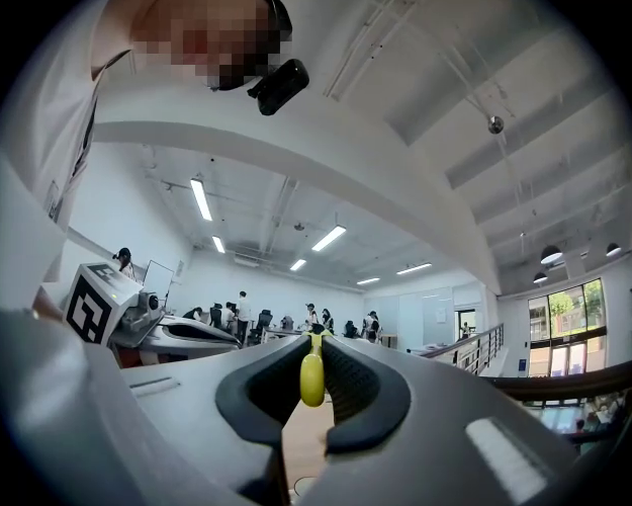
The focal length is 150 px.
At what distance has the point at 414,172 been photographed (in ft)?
5.290

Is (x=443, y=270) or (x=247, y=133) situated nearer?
(x=247, y=133)

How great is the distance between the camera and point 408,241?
427.7cm

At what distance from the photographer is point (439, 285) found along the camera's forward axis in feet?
13.846

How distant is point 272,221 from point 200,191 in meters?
1.889

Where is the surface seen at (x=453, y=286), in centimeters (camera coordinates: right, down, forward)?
(434.3, 102.7, 377.9)

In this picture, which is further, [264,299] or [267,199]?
[264,299]

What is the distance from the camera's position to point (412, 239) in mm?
4144

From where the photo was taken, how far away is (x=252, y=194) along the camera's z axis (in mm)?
3059

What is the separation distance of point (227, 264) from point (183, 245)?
5.736 ft

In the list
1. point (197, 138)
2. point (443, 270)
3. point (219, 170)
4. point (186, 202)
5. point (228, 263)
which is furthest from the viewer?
point (228, 263)

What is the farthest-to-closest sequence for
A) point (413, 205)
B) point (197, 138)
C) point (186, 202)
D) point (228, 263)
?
point (228, 263), point (186, 202), point (413, 205), point (197, 138)

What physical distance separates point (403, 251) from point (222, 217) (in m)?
5.756

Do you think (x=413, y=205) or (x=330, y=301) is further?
(x=330, y=301)

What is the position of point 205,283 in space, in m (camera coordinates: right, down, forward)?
(-4.107, 1.115, 4.907)

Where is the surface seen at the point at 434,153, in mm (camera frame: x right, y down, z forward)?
(1984, -1705, 1944)

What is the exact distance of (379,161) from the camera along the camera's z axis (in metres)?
1.282

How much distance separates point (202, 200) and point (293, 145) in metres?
2.534

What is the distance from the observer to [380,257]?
17.704ft

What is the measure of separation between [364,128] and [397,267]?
16.745ft

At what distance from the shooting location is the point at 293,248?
537.3 cm

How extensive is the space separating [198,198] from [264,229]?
2037mm

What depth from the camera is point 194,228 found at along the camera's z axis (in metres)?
4.207
